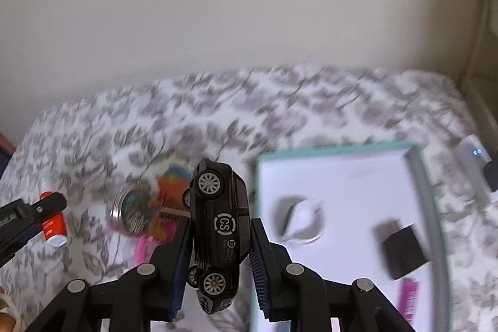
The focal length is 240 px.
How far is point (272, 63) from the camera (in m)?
0.444
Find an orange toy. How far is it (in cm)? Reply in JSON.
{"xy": [175, 186], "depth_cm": 29.1}
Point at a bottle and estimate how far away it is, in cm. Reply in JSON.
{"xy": [53, 225], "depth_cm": 17.1}
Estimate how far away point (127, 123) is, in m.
0.472
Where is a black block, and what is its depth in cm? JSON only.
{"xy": [402, 248], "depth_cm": 18.1}
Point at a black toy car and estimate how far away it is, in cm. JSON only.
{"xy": [218, 230], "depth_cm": 10.4}
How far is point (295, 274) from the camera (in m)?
0.073
